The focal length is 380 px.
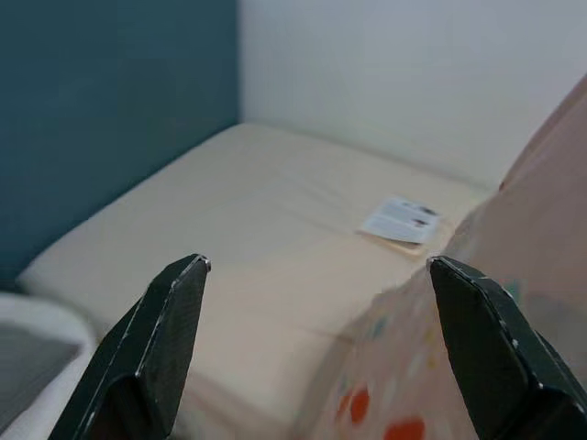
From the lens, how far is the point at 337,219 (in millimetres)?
867

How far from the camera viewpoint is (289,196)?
36.20 inches

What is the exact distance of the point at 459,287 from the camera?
92 mm

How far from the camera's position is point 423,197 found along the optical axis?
0.955 meters

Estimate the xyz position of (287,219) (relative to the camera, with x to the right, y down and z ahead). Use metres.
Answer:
(-0.020, 0.001, 0.854)

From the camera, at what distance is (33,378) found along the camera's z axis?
464mm

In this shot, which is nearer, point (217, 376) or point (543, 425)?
point (543, 425)

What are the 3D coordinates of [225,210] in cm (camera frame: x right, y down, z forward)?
(-16.3, -2.0, 86.1)

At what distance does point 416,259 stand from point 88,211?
725mm

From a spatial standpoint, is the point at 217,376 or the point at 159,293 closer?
the point at 159,293

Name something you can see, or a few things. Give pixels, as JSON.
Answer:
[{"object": "teal headboard", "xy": [101, 111]}]

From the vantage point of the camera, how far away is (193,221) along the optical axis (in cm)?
82.7

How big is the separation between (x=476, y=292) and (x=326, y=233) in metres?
0.747

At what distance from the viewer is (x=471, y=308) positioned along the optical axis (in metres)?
0.087

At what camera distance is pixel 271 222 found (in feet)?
2.765

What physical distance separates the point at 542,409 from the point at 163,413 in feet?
0.234
